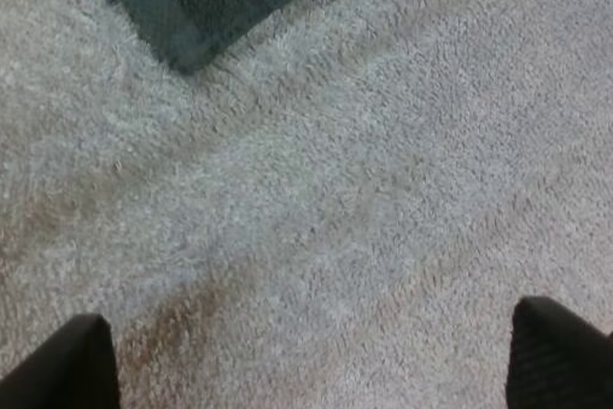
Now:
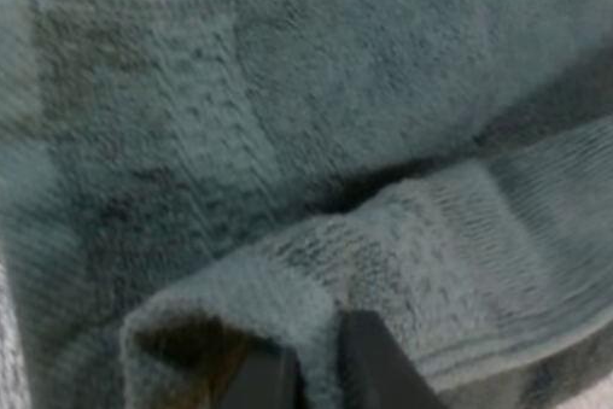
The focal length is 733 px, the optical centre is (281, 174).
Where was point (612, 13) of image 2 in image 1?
out of view
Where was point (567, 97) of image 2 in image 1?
out of view
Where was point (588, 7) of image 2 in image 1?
out of view
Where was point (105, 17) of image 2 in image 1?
out of view
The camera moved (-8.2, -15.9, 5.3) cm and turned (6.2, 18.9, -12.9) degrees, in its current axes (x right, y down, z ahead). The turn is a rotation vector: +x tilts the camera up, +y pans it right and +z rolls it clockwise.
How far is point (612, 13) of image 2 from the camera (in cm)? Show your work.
Same point in image 1: out of view, so can't triangulate
Estimated depth ≈ 20.4 cm
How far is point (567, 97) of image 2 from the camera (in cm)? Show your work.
Same point in image 1: out of view, so can't triangulate
Estimated depth ≈ 19.1 cm
